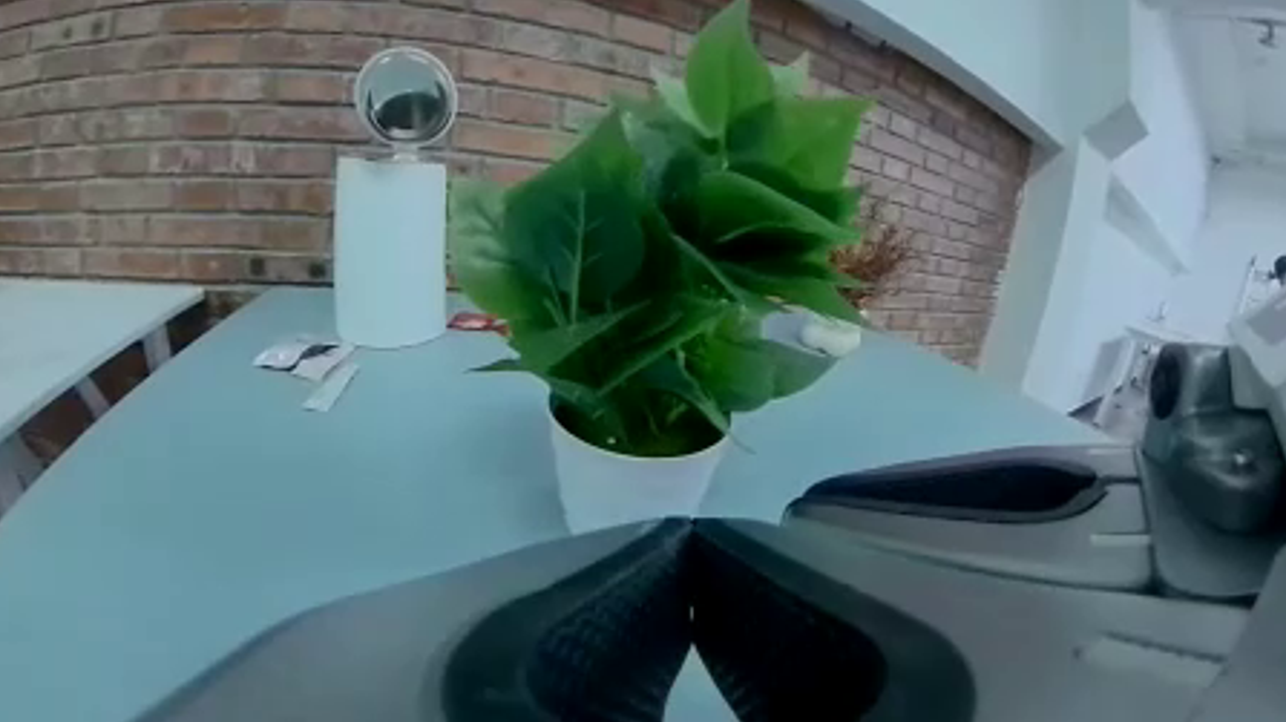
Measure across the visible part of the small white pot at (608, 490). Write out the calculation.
Actual size: about 7.8 cm
Edge pixels: (557, 472), (702, 491)
Apparent size = sqrt((702 - 557)^2 + (491 - 472)^2) = 146 px
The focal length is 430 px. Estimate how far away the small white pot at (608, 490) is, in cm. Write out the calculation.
Depth = focal length * actual size / apparent size = 430 * 7.8 / 146 = 23.0 cm
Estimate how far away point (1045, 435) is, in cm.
47.0
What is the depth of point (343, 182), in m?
0.39
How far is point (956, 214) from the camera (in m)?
1.17
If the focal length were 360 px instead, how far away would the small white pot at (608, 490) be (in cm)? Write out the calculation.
Depth = focal length * actual size / apparent size = 360 * 7.8 / 146 = 19.2 cm
